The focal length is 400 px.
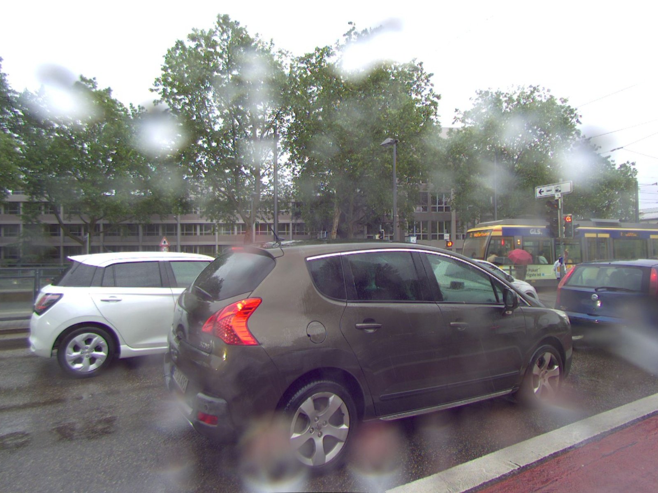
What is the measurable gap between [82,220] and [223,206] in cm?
3530

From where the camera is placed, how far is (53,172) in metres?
42.2

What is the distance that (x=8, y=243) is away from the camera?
52860mm

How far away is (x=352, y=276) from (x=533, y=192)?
16404 millimetres

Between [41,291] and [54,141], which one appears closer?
[41,291]

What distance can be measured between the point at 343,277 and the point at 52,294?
378 centimetres

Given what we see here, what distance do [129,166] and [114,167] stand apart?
93.3 inches

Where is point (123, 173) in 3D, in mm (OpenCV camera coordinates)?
(-22748, -7815, 44441)

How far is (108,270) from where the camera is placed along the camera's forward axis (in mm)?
5125

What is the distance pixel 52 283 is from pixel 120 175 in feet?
146

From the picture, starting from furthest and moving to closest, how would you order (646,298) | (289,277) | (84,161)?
(84,161) > (646,298) > (289,277)

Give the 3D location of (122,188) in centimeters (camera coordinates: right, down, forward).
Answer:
(-2390, -641, 4647)

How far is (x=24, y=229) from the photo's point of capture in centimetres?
5476

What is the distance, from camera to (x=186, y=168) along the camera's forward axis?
109 ft

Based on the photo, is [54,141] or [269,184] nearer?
[269,184]

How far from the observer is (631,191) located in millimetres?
57690

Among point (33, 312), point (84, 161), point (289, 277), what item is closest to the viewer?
point (289, 277)

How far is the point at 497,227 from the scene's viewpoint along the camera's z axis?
2100cm

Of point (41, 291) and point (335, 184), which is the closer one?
point (41, 291)

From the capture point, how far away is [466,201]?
46.9 meters

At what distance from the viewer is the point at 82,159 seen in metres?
43.8

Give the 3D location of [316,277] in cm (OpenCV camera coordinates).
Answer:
(-9, 20, 277)

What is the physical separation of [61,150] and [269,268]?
161 ft
